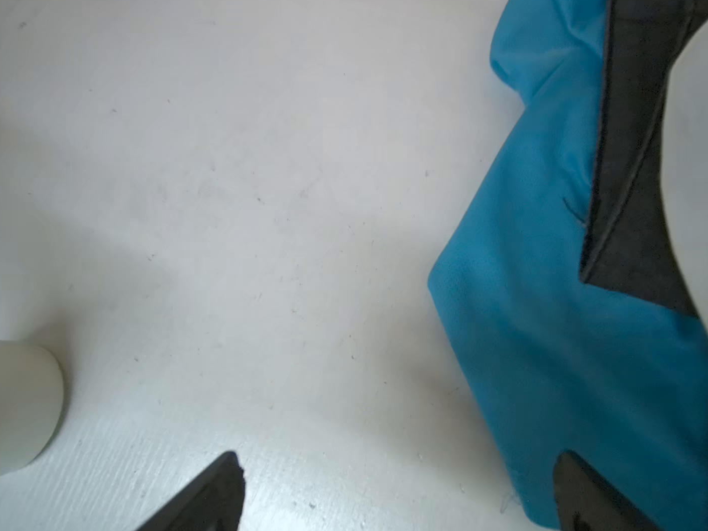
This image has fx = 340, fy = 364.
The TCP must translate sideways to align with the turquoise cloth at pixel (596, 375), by 9 cm right.
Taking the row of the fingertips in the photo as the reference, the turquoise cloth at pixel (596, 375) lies above it.
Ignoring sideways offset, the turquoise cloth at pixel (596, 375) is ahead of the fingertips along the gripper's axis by 5 cm.
